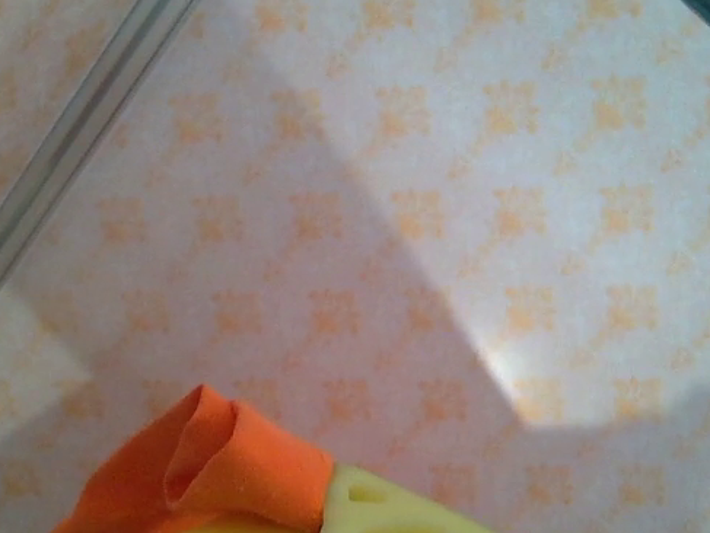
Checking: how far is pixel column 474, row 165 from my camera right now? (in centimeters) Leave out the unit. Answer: 53.6
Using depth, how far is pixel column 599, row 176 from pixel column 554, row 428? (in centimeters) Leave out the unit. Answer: 24.8
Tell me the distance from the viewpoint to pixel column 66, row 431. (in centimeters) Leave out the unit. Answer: 57.9
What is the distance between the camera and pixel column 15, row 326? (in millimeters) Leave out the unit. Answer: 558
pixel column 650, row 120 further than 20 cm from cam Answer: yes
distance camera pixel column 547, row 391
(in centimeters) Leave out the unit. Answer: 57.4
